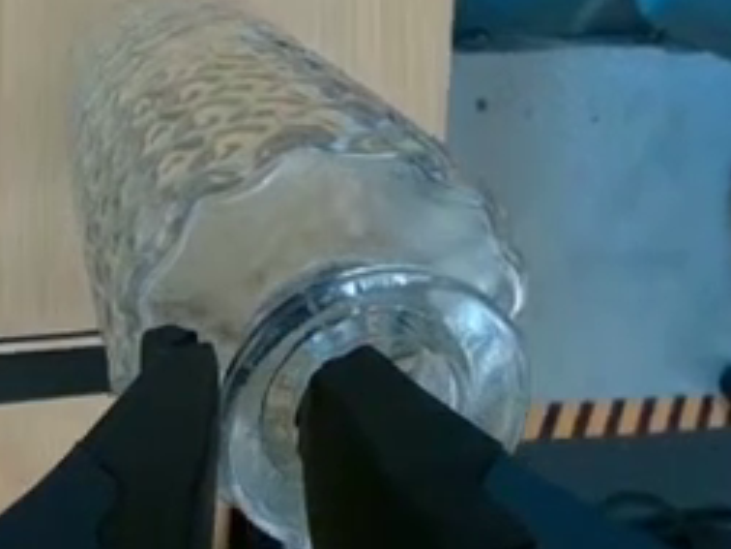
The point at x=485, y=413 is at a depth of 11.8 cm.
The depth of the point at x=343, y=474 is 8.7 cm.
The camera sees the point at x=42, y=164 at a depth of 20.7 cm.
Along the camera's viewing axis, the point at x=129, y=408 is 8.0 cm out.
